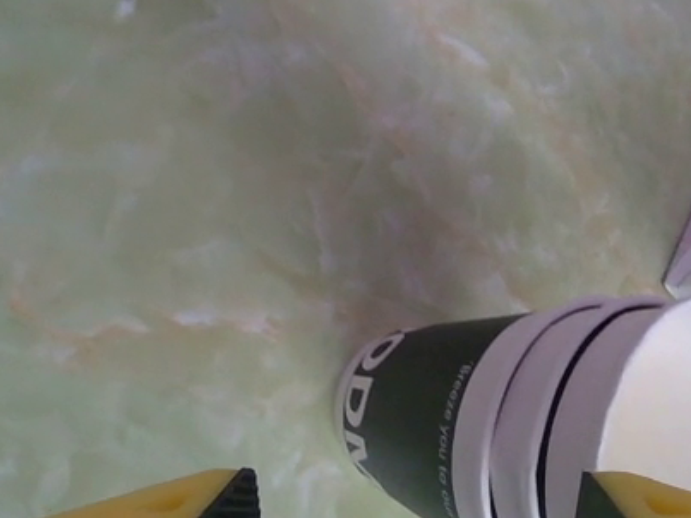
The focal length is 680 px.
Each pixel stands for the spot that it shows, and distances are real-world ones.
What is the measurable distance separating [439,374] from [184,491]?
124 millimetres

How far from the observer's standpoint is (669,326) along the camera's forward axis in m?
0.153

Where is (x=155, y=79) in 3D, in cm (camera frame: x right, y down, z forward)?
(-6.6, -6.3, 24.1)

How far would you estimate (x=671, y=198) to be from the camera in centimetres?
36.9

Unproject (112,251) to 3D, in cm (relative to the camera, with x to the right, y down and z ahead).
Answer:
(-7.7, -0.3, 23.2)

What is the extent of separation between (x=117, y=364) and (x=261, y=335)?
0.166 feet

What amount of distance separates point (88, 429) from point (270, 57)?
0.148m

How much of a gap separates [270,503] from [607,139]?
246 millimetres

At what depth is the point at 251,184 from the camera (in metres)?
0.256

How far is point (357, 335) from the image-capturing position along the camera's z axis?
0.896 feet

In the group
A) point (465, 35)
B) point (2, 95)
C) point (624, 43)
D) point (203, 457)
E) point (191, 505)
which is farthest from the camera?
point (624, 43)

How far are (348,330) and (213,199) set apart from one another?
74mm

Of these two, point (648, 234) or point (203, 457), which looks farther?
point (648, 234)

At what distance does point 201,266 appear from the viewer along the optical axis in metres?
0.246

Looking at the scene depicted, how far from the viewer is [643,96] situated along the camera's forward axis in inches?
14.27

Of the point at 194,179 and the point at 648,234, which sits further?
the point at 648,234

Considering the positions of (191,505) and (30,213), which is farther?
(30,213)

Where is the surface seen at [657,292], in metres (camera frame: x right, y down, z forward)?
(0.174, 0.019, 0.360)

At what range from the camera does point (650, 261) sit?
14.09 inches

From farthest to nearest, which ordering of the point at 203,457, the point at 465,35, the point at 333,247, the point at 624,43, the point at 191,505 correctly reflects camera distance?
the point at 624,43 > the point at 465,35 > the point at 333,247 > the point at 203,457 > the point at 191,505

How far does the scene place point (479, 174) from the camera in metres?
0.305

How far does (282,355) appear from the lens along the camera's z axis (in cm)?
25.8

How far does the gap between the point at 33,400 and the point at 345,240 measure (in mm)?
122
